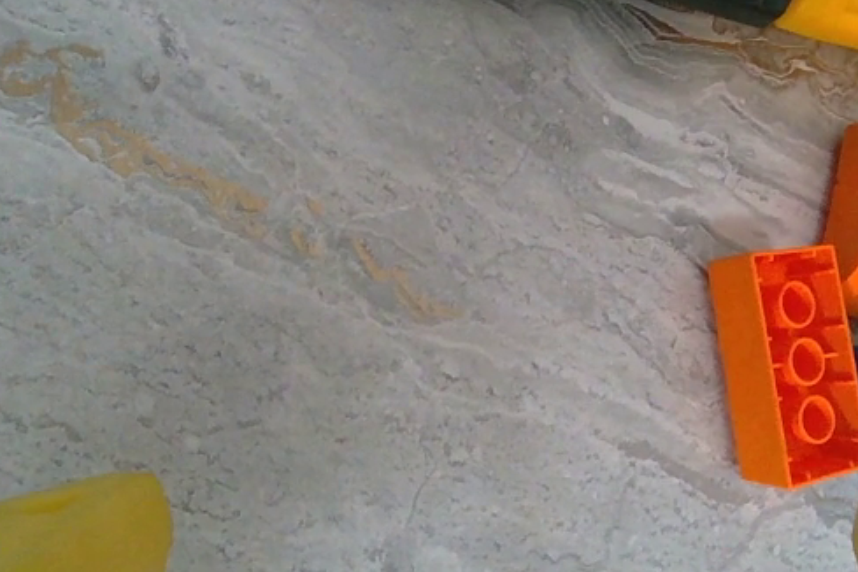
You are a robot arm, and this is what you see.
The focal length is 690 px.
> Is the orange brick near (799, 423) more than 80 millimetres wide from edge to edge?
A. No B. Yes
A. No
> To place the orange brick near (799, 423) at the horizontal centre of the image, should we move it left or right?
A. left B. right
A. left
